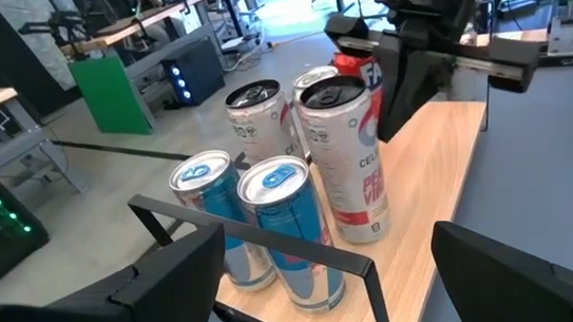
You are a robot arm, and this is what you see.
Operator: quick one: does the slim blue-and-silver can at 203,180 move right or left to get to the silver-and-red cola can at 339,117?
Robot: Right.
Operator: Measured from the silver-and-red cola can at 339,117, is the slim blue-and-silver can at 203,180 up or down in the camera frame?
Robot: Down.
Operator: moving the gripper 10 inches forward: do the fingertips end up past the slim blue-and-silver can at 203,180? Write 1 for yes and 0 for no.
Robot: 1
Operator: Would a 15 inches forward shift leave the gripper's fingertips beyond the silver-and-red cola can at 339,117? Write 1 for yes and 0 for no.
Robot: 1
